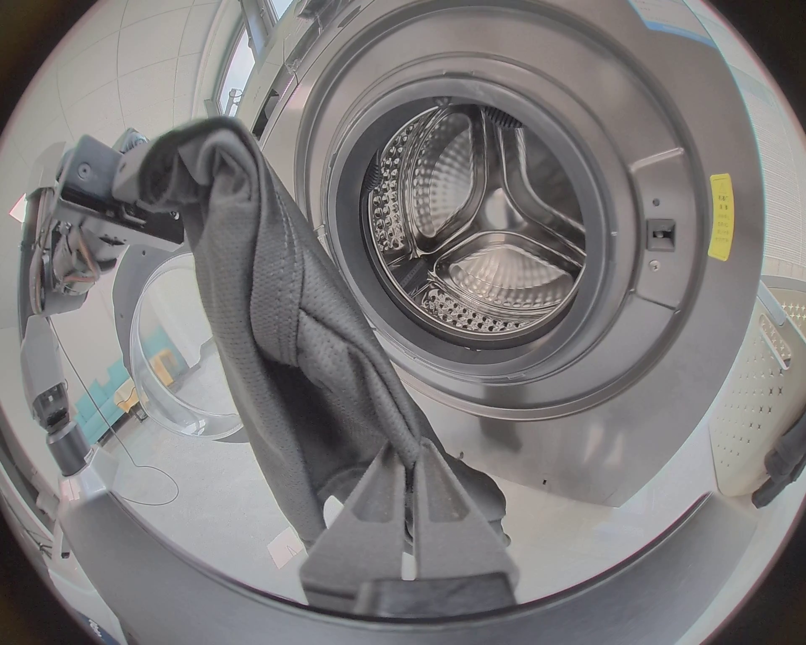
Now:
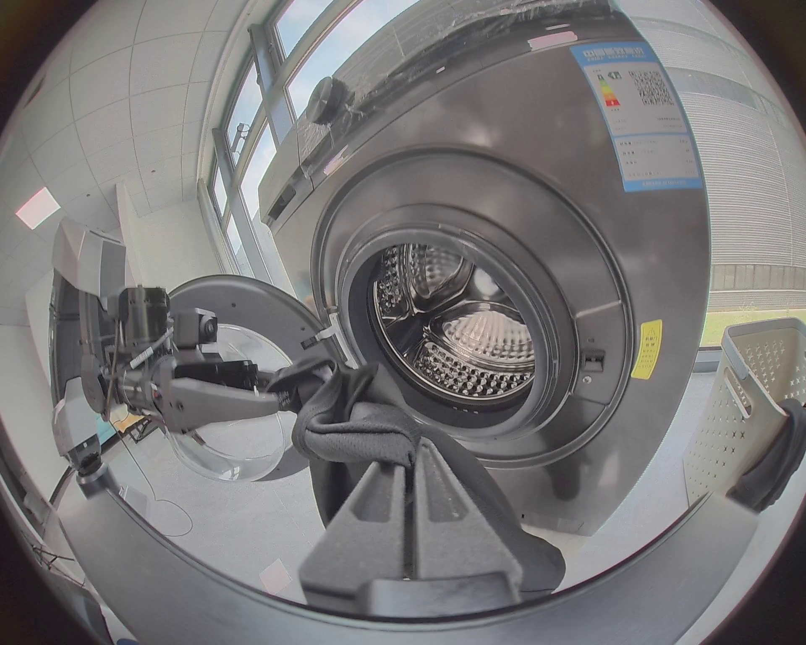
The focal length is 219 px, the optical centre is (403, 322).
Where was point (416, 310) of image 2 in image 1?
[419, 252]
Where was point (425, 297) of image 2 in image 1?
[429, 237]
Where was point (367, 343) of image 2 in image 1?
[361, 269]
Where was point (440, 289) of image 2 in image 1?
[446, 226]
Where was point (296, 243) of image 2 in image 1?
[278, 157]
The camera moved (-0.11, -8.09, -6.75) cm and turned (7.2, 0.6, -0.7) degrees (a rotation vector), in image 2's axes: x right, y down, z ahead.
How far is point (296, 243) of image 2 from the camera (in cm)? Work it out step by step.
Same point in image 1: (278, 157)
Lens distortion: too large to triangulate
Depth by eye: about 35.2 cm
